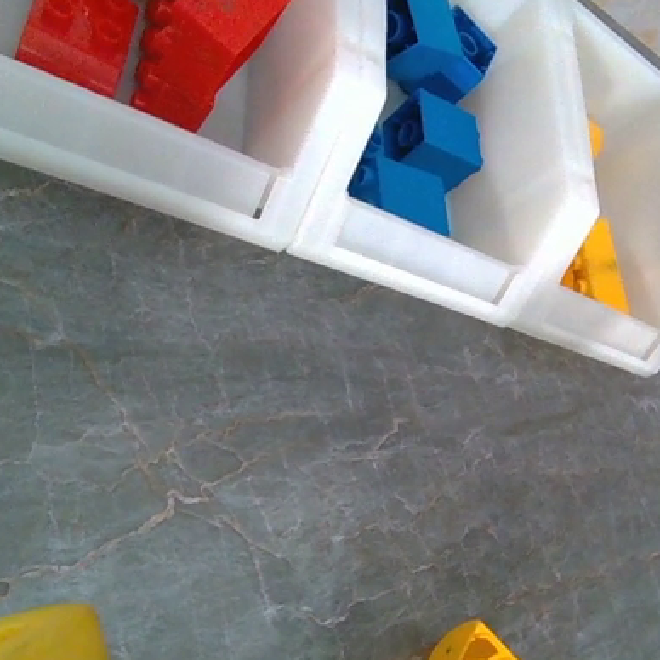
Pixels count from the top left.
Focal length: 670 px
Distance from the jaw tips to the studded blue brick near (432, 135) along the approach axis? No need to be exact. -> approx. 27 centimetres
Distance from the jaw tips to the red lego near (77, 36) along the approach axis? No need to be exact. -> approx. 19 centimetres
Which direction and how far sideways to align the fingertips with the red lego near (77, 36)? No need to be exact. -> 13 centimetres to the left
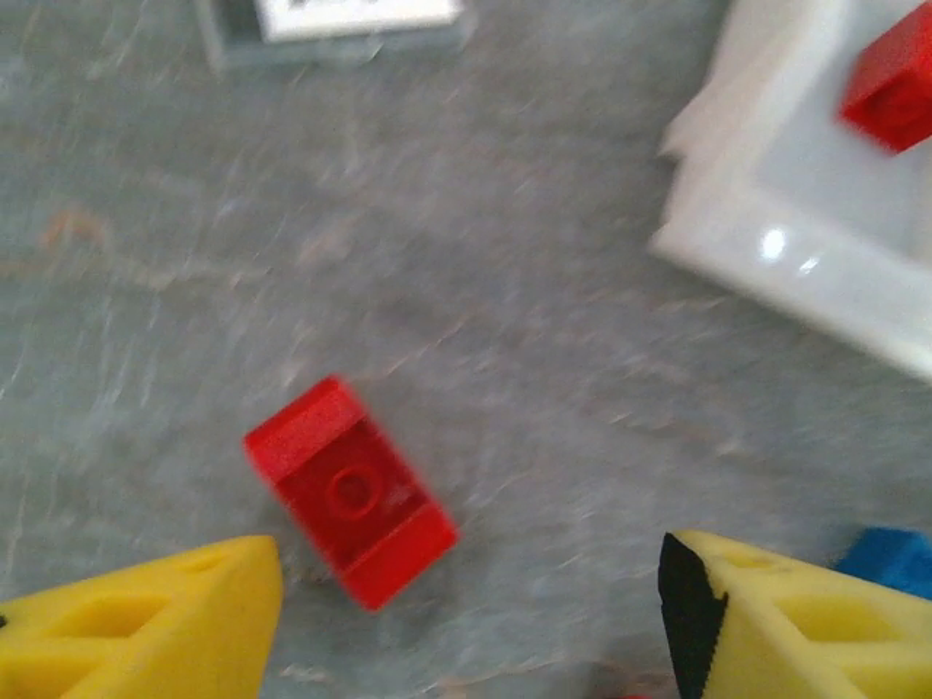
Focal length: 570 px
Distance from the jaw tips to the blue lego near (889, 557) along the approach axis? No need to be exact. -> approx. 7 centimetres
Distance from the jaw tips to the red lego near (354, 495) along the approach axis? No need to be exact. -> approx. 5 centimetres
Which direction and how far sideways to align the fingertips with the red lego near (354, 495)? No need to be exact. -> 3 centimetres to the left
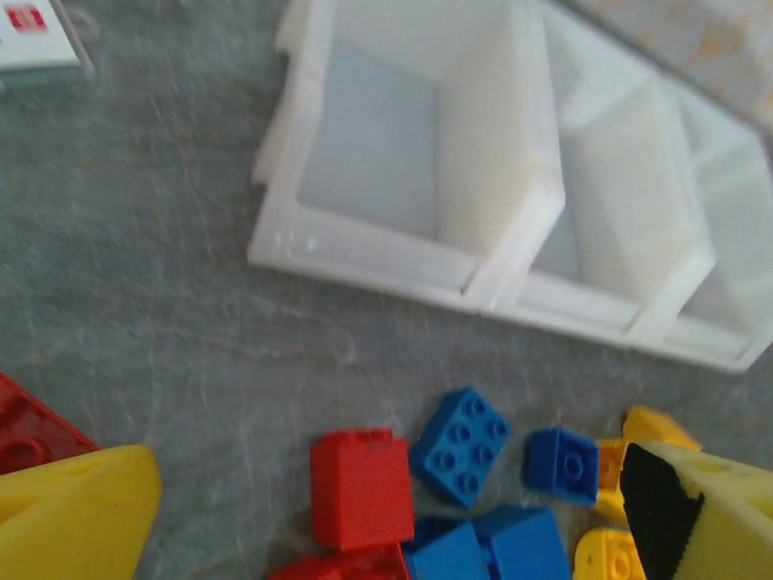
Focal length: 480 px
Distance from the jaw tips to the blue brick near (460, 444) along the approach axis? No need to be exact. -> approx. 10 centimetres
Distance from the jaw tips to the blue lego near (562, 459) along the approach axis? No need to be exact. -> approx. 12 centimetres
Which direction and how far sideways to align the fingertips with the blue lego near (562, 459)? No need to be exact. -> 9 centimetres to the right
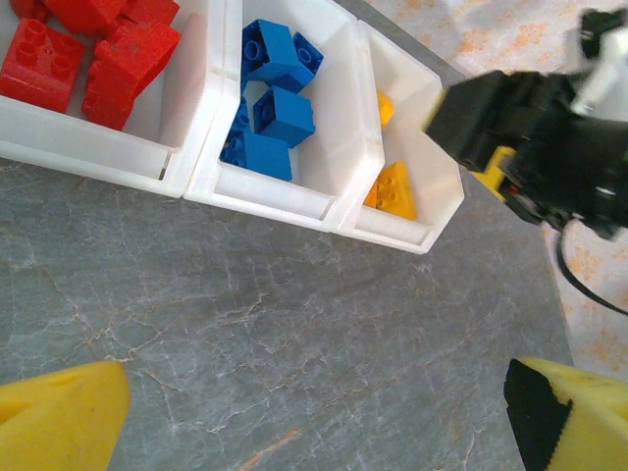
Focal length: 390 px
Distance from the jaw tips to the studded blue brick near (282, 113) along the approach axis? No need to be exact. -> approx. 24 centimetres
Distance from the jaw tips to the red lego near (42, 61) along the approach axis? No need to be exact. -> approx. 16 centimetres
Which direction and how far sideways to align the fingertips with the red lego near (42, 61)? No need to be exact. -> 15 centimetres to the left
